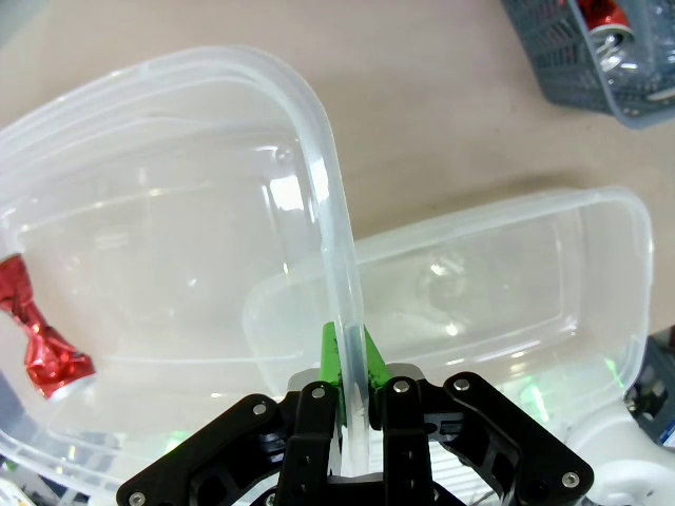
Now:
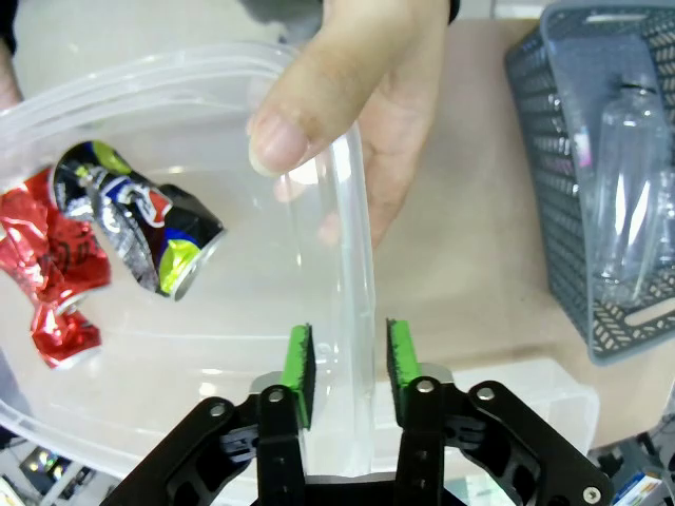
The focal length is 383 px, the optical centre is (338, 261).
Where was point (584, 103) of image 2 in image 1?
out of view
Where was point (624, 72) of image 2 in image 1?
out of view
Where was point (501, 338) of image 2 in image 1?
[499, 165]
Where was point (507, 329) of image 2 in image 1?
[504, 151]
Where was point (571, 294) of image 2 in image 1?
[564, 61]
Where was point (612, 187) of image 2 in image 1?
out of view
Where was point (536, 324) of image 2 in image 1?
[539, 142]
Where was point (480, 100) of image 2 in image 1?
out of view
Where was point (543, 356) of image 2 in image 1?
[561, 191]
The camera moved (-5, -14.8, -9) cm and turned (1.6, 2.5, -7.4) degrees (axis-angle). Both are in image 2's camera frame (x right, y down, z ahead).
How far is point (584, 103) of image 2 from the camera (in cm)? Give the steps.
Same point in image 1: out of view, so can't triangulate
Depth ≈ 31.0 cm
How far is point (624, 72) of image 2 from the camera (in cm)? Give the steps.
Same point in image 1: out of view, so can't triangulate
Depth ≈ 28.9 cm
